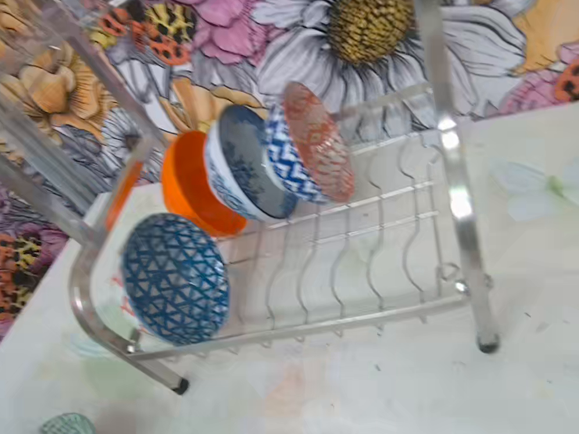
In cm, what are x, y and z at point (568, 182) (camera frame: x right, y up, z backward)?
(26.6, 3.0, -35.4)

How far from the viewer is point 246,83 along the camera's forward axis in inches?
22.45

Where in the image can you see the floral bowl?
(242, 168)

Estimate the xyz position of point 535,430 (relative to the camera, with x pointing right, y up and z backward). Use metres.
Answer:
(0.171, -0.138, -0.236)

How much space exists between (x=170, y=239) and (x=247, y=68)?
26.9cm

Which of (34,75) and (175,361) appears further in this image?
(34,75)

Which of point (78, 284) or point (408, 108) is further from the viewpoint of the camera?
point (408, 108)

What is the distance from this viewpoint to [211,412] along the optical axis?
372 millimetres

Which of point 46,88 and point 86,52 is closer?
point 86,52

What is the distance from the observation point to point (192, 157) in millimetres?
435

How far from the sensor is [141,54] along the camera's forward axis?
0.60 meters

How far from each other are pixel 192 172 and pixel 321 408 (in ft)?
0.84

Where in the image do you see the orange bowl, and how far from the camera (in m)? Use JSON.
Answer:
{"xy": [186, 187], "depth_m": 0.411}

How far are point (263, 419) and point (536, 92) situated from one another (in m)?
0.45

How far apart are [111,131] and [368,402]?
62.4cm

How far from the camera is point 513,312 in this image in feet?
0.97

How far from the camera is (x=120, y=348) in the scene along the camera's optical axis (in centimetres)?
35.3

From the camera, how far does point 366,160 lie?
514mm

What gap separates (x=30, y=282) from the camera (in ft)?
2.47

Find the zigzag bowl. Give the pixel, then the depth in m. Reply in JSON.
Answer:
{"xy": [286, 165], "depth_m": 0.361}
